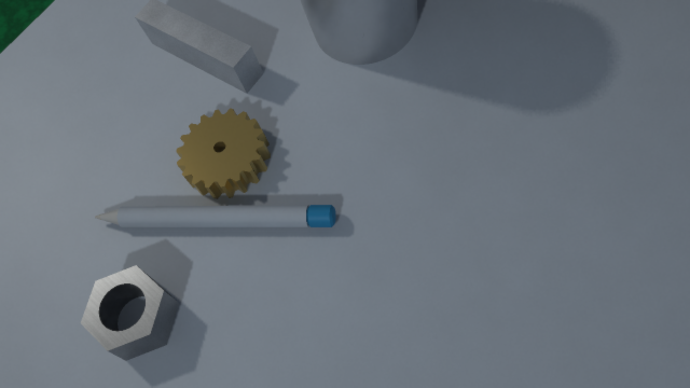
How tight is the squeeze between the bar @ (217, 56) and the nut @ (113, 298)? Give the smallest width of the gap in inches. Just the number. 4
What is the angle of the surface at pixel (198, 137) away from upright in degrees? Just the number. 90
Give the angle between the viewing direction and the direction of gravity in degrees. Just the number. 29
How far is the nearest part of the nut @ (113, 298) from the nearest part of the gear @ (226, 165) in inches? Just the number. 2
